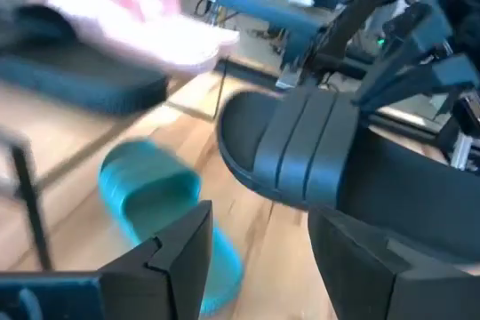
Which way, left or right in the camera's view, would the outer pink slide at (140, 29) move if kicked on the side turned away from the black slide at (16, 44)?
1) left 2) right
1) left
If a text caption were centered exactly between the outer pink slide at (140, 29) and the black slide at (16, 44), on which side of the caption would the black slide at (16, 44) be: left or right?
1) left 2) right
1) left
